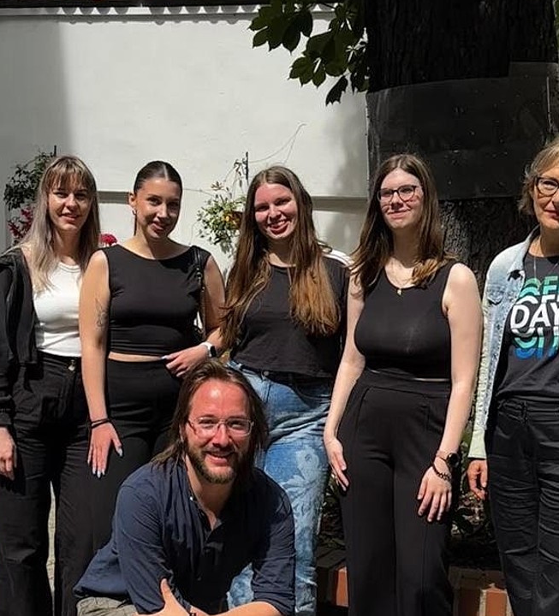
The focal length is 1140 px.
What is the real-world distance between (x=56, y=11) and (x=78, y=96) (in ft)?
2.94

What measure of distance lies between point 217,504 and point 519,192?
1917 mm

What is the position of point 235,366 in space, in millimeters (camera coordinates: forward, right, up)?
(4004, -153, -204)

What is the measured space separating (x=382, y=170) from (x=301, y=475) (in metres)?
1.08

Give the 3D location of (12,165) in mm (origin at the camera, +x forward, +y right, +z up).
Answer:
(12095, -2840, 1520)

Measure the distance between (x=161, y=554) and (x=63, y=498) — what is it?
1049mm

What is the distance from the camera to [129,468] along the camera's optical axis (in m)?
4.02

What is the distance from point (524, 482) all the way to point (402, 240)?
0.85 m

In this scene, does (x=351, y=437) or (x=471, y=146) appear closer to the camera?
(x=351, y=437)

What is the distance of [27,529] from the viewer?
415 cm

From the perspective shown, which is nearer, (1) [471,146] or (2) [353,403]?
(2) [353,403]

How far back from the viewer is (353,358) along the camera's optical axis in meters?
3.81

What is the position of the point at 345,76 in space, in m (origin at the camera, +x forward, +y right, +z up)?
(6.73, 0.39, 1.39)

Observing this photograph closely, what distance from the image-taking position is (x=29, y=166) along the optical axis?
11.9 m

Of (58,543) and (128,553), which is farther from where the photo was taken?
(58,543)

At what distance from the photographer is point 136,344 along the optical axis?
159 inches

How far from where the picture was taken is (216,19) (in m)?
11.1

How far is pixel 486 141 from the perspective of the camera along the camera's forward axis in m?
4.44

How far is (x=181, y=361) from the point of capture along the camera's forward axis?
13.2 feet

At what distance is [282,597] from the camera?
3227 millimetres

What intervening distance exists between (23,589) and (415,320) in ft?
5.79
